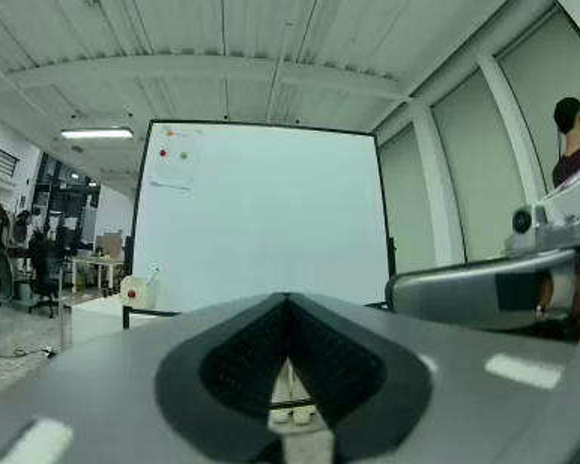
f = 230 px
- ok so the spot at (114, 24) and the spot at (126, 219), which one is further away from the camera in this shot
Format: JSON
- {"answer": "spot at (126, 219)"}
- Can you tell if the whiteboard near (262, 209) is more than 40 centimeters away from the camera? Format: JSON
- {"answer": true}
- How far into the scene is the spot at (148, 11), counting from the camera, in cm? Format: JSON
- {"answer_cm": 98}
- Which is farther from the spot the photo was taken from, the spot at (191, 134) or the spot at (117, 75)? Format: JSON
- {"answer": "spot at (117, 75)"}
- At what distance from the camera does the spot at (409, 56) appear, in cm? Format: JSON
- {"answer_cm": 151}
- From where this photo was taken, how far away is the spot at (235, 110), in cm? Format: JSON
- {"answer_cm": 237}
